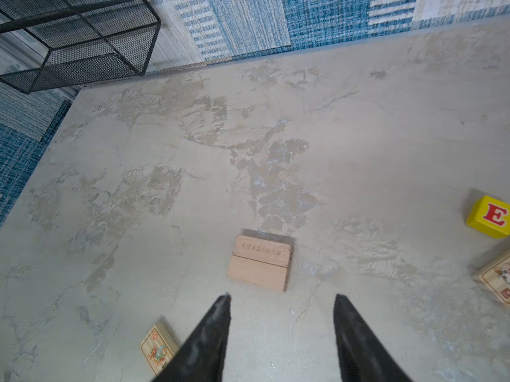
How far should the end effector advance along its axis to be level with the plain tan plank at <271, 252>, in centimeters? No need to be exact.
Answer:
14 centimetres.
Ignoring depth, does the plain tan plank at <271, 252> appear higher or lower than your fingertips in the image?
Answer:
In the image, the plain tan plank at <271, 252> appears higher than the fingertips.
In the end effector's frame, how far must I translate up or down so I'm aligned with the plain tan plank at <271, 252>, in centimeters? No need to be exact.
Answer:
Move the gripper 10 centimetres down.
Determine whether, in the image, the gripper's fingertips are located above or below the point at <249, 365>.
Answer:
In the image, the gripper's fingertips are above the point at <249, 365>.
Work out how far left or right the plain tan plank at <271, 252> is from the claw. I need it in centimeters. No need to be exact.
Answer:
Left: 1 centimetre.
